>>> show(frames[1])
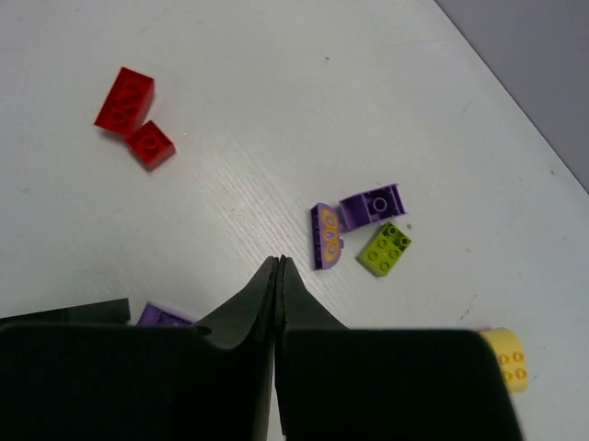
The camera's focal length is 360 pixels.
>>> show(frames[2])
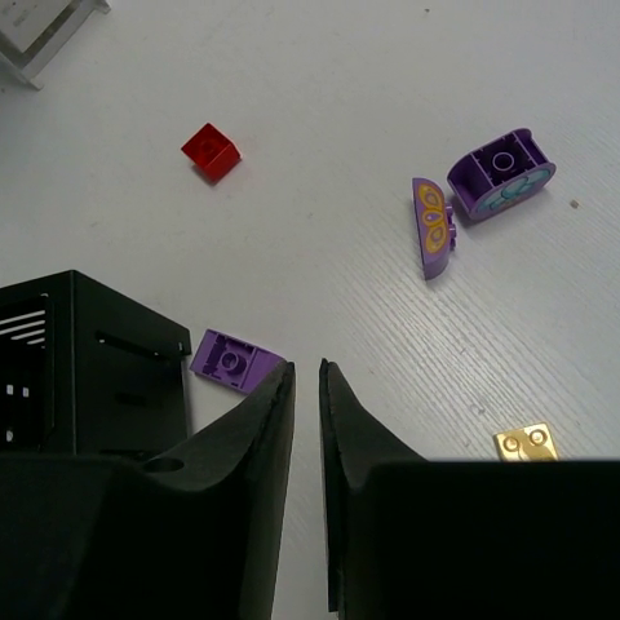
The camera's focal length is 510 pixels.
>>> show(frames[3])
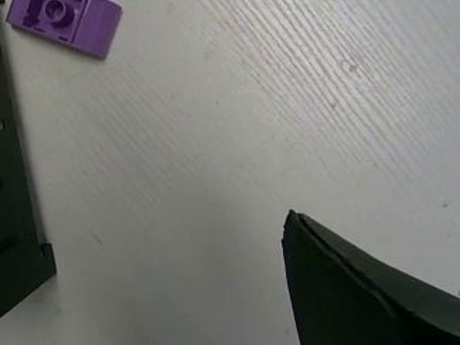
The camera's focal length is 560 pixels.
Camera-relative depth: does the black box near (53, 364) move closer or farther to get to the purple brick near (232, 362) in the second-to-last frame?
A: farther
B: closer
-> A: farther
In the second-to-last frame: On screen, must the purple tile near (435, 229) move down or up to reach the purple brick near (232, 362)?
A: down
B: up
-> A: down
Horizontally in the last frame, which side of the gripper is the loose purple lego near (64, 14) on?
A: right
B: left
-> B: left
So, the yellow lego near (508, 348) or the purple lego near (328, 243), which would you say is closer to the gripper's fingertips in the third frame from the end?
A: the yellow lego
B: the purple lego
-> B: the purple lego
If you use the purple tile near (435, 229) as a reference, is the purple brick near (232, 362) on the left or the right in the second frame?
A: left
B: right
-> A: left
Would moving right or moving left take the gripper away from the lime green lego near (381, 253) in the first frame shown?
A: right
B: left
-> B: left
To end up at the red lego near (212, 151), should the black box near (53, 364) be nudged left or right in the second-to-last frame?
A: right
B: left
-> A: right
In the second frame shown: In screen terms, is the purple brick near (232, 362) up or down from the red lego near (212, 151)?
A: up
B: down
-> B: down
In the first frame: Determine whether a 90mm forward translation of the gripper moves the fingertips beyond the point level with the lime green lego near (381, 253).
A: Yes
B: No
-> B: No
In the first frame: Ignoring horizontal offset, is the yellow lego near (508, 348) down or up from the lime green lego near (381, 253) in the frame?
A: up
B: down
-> B: down
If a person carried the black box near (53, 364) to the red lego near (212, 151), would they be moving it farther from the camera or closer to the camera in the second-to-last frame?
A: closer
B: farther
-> B: farther
